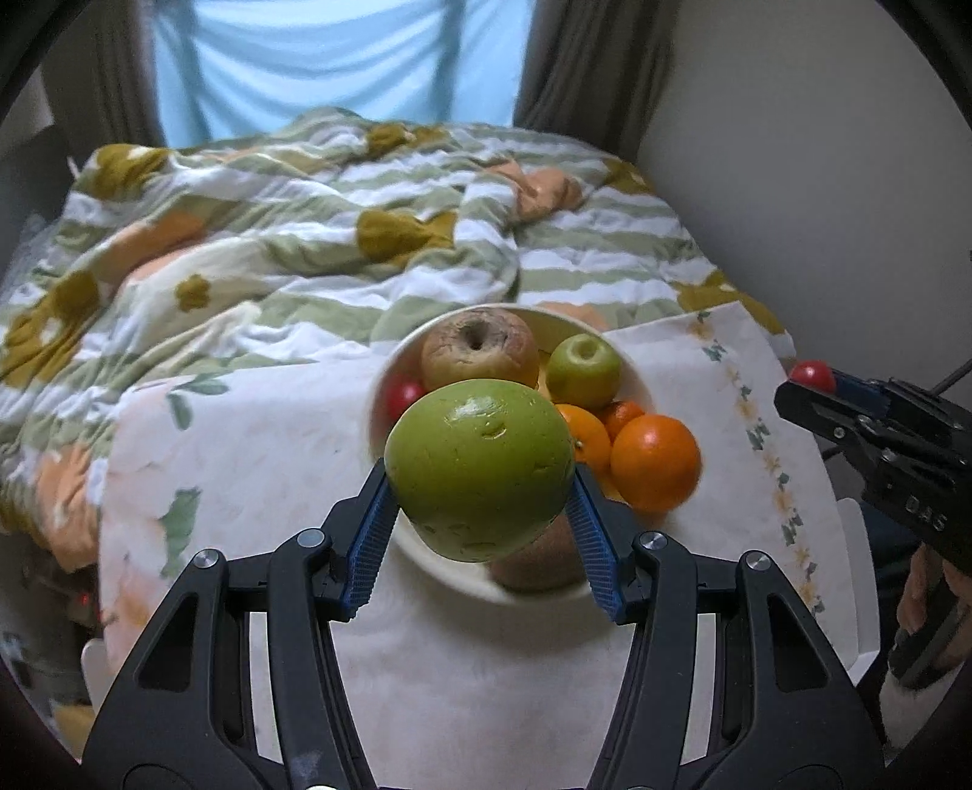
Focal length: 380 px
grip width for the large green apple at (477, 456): 4.8cm.
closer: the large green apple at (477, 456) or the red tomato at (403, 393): The large green apple.
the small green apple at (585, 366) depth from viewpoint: 22.9cm.
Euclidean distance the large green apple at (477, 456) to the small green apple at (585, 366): 15.9cm.
